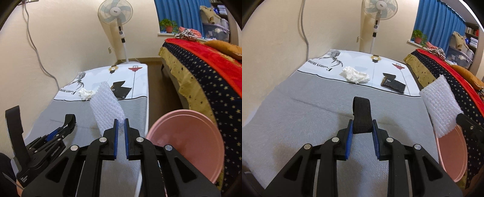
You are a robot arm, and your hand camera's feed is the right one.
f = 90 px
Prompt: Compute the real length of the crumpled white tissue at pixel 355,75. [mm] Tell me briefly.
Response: close to 93 millimetres

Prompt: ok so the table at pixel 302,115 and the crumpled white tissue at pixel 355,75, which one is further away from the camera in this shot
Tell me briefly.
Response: The crumpled white tissue.

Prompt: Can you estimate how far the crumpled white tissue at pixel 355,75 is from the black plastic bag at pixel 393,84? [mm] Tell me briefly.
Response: Around 133 millimetres, point to point.

